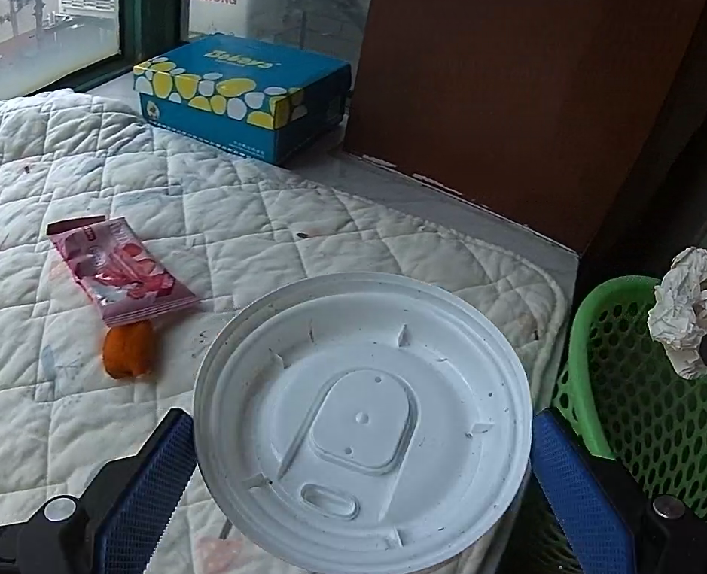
### Check if point (223, 81) is closer to camera than the round white plastic lid at (362, 426). Answer yes or no.
no

### Find the real distance, not the image one, between the pink snack wrapper at (117, 271) and the small orange scrap at (129, 348). Give it in cm. Answer in a sentence.
It's about 7.4 cm.

### Distance between point (77, 156) and the blue-and-yellow tissue box at (242, 95) please
Give it in cm. Tell me briefly.
Around 21.0 cm, point to point.

